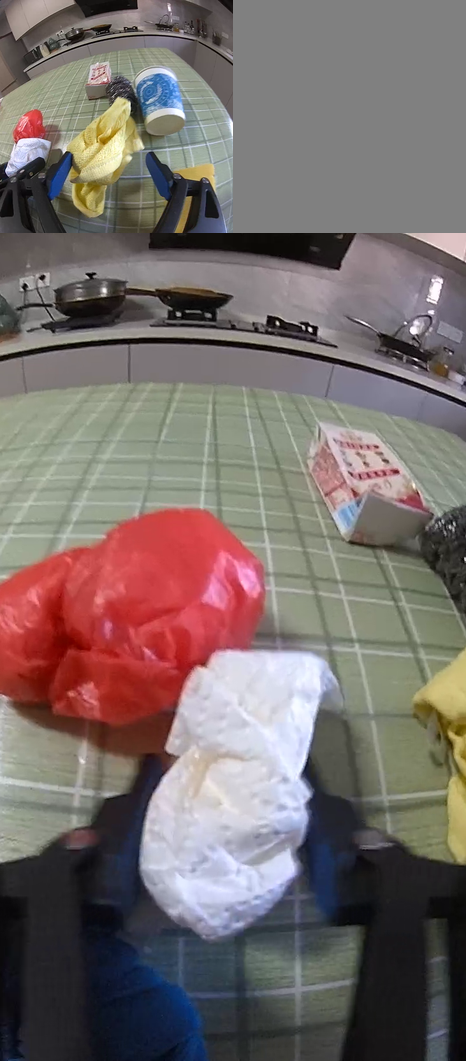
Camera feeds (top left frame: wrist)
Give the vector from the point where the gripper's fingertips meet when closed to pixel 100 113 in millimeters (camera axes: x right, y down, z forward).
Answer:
(-19, -50, 62)

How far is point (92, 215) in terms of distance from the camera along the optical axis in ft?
0.28

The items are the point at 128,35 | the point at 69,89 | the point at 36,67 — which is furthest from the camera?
the point at 36,67

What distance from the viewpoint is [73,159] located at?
0.326 ft

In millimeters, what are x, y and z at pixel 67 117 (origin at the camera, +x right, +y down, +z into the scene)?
(-95, 1, 199)

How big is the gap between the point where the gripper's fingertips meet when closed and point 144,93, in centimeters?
8.6

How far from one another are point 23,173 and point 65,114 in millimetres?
144

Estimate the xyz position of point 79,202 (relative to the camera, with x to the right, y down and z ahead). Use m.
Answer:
(-0.040, 0.096, 0.091)

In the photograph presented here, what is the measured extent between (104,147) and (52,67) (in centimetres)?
185.1

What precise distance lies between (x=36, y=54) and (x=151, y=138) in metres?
2.12

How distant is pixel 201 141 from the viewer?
0.398 feet

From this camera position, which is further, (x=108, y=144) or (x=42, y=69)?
(x=42, y=69)

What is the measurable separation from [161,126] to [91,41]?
1.52m

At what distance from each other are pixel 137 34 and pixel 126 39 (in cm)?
15.6

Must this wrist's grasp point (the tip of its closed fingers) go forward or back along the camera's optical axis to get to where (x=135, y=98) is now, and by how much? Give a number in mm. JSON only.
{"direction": "forward", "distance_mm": 32}

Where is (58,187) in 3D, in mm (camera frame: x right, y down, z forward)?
(-45, 56, 64)

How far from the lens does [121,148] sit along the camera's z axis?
98mm

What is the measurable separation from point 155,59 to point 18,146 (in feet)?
1.31

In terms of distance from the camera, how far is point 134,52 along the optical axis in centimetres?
36.6

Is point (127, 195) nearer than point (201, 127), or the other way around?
point (127, 195)

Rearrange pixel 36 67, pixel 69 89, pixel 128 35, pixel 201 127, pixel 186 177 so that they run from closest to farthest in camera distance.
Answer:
pixel 186 177
pixel 201 127
pixel 69 89
pixel 128 35
pixel 36 67

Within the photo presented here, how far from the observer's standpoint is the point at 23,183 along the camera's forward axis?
0.05 m

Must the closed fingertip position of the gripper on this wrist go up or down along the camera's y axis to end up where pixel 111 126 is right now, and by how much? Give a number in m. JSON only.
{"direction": "up", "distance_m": 0.035}

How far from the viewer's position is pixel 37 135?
148 millimetres

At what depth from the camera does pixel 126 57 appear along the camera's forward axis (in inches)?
13.37

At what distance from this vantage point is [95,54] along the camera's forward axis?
1.34 metres

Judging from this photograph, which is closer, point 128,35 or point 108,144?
point 108,144
